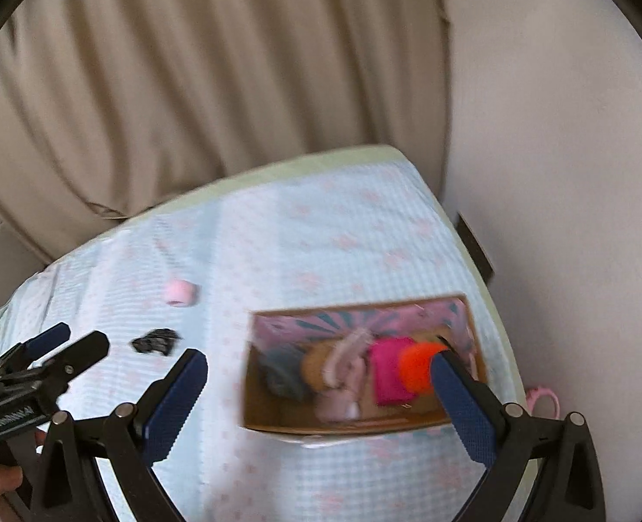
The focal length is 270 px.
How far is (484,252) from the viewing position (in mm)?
664

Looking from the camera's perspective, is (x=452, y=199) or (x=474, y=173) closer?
(x=474, y=173)

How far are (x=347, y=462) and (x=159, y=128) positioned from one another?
0.98m

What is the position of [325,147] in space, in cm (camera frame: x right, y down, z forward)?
(1.6, -39.6, 86.6)

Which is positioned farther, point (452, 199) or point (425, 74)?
point (452, 199)

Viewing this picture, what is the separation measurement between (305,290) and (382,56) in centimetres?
68.3

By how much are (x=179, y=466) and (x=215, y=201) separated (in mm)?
709

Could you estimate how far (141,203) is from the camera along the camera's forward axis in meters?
0.83

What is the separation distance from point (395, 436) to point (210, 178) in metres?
0.96

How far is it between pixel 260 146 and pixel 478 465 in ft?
3.28

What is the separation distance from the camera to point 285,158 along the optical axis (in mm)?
863

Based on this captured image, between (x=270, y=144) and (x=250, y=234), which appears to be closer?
(x=250, y=234)

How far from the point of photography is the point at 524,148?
0.39m

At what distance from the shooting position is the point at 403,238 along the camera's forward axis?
1.750 ft

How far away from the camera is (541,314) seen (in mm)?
423

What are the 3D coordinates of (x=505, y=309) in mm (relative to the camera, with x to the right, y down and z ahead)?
(495, 122, 582)

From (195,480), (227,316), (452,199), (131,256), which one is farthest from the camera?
(452,199)

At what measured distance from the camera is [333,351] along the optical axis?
1.164 ft

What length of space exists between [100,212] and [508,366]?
130.9cm

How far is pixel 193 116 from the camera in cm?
71.0

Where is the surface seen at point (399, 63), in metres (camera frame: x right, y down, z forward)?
(0.226, -0.570, 0.586)

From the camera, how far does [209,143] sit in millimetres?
809

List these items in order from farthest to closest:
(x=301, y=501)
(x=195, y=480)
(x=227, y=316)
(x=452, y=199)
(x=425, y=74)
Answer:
(x=452, y=199)
(x=425, y=74)
(x=227, y=316)
(x=195, y=480)
(x=301, y=501)
